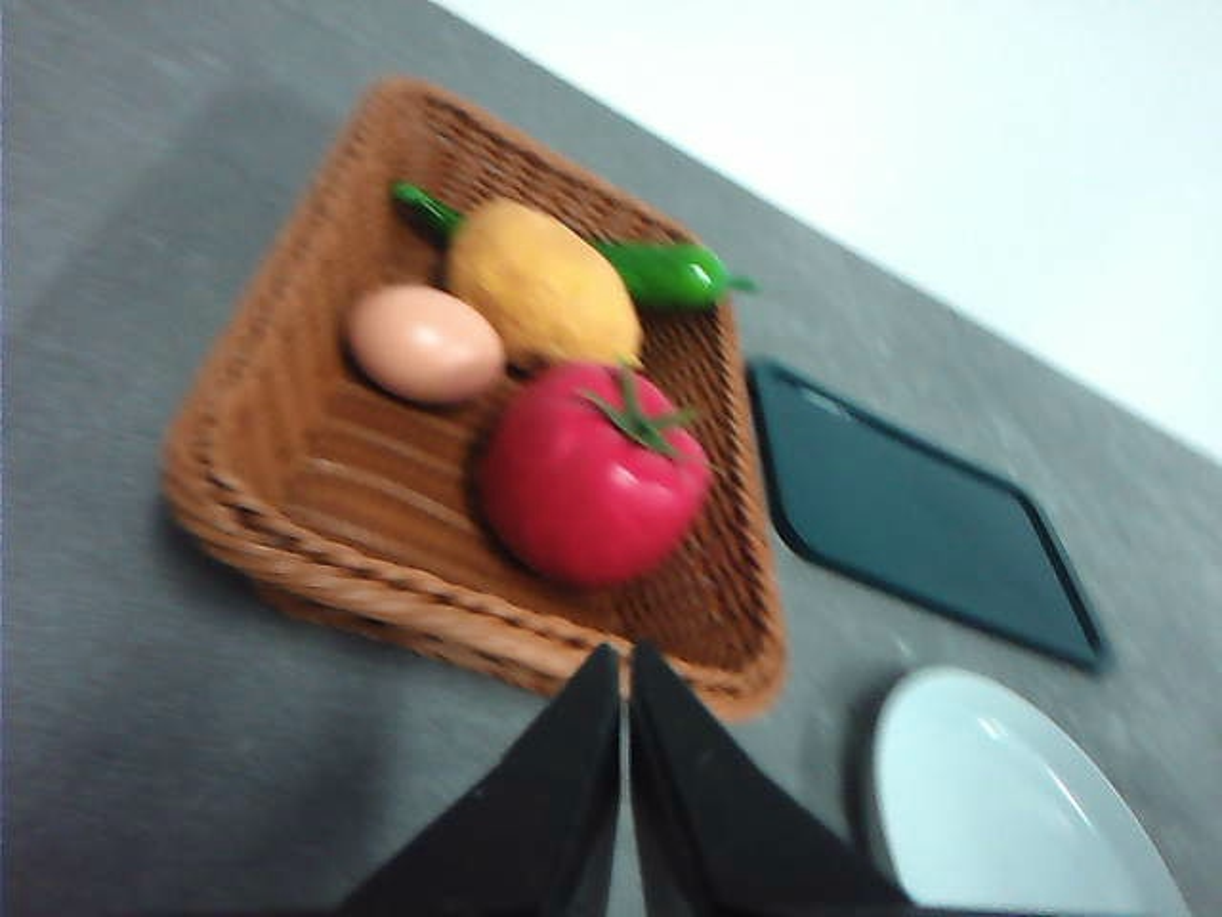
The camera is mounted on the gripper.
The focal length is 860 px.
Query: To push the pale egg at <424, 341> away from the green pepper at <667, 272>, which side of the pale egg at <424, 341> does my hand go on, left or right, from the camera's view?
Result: right
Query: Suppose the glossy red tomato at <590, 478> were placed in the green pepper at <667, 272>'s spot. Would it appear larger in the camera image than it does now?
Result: no
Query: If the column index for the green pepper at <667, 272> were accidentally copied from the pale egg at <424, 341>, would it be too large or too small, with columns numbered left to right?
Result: too small
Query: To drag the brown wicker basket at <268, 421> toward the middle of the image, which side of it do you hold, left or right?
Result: right
